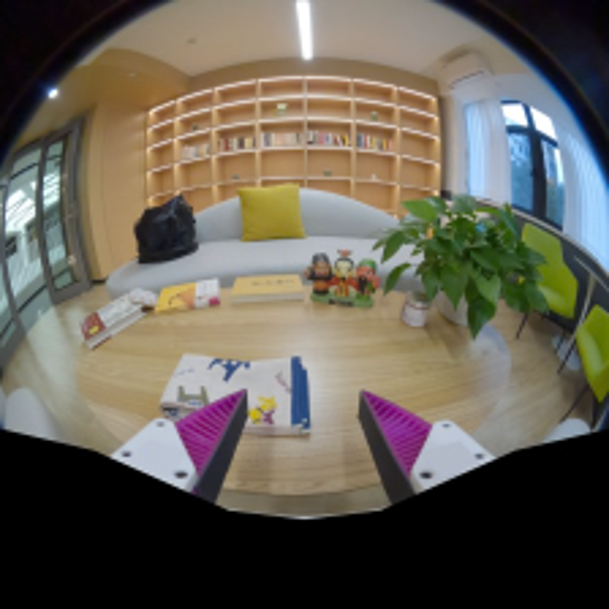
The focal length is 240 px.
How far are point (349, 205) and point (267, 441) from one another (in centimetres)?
159.2

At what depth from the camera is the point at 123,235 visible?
217.7cm

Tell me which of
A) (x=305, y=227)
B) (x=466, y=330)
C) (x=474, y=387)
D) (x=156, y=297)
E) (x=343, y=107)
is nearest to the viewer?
(x=474, y=387)

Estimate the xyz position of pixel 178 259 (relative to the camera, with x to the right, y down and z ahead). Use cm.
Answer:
(-70.0, -24.3, 116.6)

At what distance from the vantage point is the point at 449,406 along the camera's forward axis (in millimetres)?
337

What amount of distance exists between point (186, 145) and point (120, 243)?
1.567m

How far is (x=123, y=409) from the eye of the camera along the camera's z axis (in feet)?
0.998

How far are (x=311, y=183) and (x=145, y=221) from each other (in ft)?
7.302

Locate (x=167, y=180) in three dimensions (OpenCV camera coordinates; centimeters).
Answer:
(-197.7, -176.4, 264.3)

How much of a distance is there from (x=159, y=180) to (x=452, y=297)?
3730mm

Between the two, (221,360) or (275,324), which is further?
(275,324)

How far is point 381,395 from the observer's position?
0.376m

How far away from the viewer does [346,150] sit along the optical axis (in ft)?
8.073

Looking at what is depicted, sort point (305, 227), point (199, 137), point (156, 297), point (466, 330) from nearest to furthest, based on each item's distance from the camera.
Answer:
point (466, 330) → point (156, 297) → point (305, 227) → point (199, 137)

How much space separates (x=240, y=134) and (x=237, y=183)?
2.288 feet

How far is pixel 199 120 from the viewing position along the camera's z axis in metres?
2.194

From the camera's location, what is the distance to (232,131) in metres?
2.360

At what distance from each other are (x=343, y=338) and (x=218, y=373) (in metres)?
0.277

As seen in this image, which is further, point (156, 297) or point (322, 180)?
point (322, 180)

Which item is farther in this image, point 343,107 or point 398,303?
point 343,107

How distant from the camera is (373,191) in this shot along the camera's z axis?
278.5cm

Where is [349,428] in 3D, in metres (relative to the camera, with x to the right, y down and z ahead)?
(0.068, 0.190, 0.323)

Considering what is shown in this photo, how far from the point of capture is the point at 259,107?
2.075 metres
